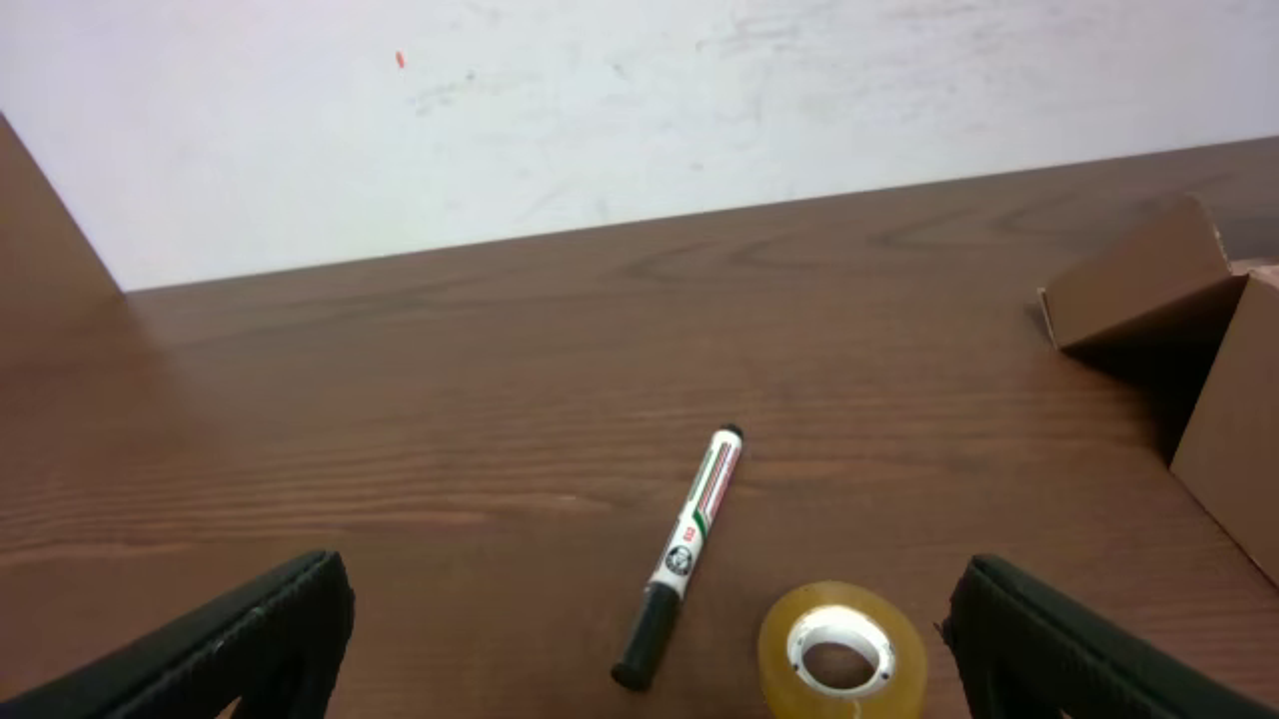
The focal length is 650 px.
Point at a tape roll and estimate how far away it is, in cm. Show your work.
Location: (828, 612)
Opposite edges: (758, 650), (924, 650)
Size in pixels = 924 - 758 = 166 px
Real size ≈ 5.5 cm
Distance = focal length · real size / size in pixels = 650 · 5.5 / 166 = 21.5 cm
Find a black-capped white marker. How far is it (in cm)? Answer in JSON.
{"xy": [668, 582], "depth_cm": 26.0}
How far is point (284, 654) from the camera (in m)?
0.08
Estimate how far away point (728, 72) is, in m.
0.53
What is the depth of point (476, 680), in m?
0.25
